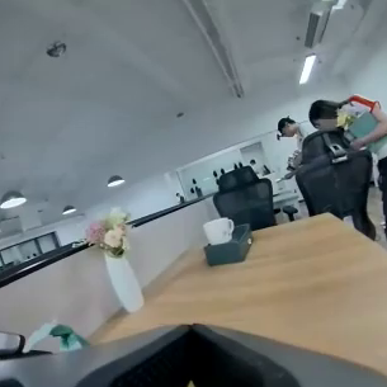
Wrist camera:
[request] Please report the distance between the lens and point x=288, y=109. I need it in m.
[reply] 4.757 metres from the camera.
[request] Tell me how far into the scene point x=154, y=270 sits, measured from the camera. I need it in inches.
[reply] I'd say 30.0 inches.
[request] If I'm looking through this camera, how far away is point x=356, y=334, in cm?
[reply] Estimated at 18.9 centimetres.
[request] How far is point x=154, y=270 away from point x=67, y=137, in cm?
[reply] Approximately 450.4 centimetres.
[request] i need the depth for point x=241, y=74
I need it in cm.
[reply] I'd estimate 412.1 centimetres.
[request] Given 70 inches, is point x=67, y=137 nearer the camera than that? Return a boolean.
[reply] false
